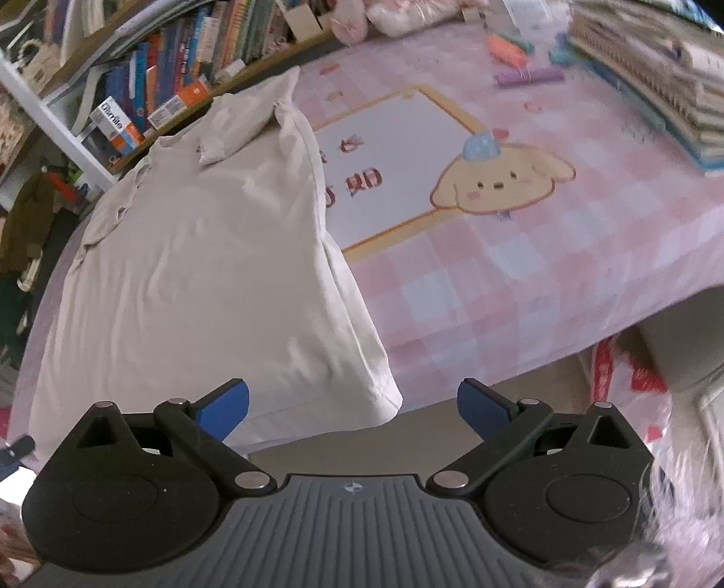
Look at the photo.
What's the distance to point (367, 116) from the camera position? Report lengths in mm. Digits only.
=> 307
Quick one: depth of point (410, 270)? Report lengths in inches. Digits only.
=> 7.6
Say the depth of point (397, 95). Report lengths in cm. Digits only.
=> 31.1
